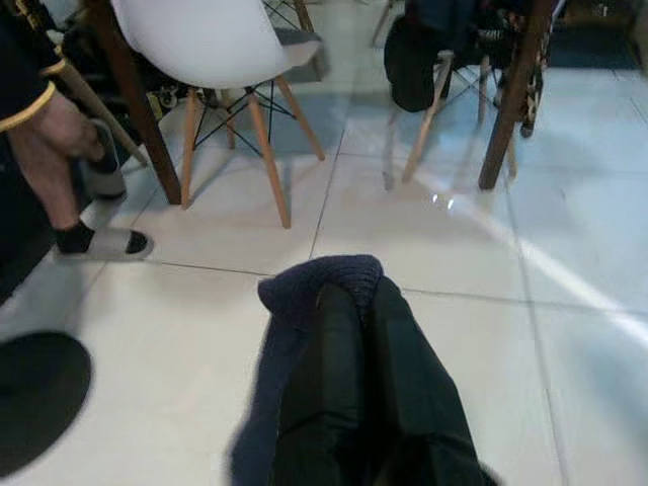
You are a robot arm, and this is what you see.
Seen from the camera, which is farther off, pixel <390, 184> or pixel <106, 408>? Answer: pixel <390, 184>
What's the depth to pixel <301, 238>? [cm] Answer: 118.1
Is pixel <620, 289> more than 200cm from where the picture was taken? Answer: no
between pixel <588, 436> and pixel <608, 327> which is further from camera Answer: pixel <608, 327>
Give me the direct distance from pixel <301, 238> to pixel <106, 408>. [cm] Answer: 61.7
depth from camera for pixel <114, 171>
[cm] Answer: 121.2
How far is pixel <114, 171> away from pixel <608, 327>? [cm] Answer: 136.2
